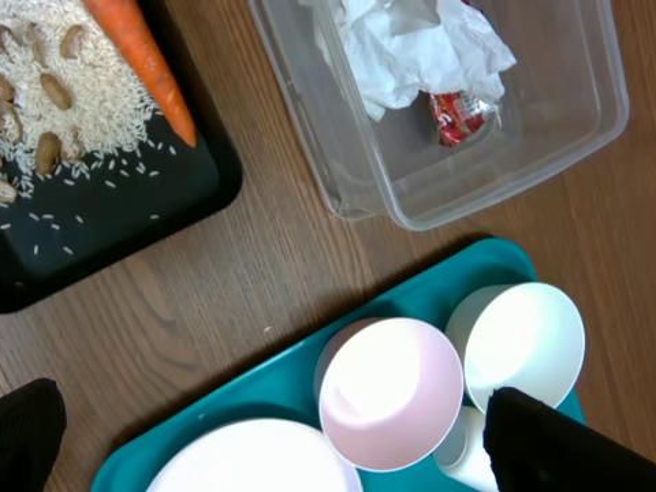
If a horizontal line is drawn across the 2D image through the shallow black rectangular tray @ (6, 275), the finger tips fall below it.
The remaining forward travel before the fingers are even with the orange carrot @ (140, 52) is 237 mm.
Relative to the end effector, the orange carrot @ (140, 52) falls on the left.
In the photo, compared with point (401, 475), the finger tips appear higher.
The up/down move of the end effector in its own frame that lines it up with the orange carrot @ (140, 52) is 60 mm up.
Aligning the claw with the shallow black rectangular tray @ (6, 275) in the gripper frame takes 182 mm to the left and 76 mm down.
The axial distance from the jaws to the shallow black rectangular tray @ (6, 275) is 188 mm.
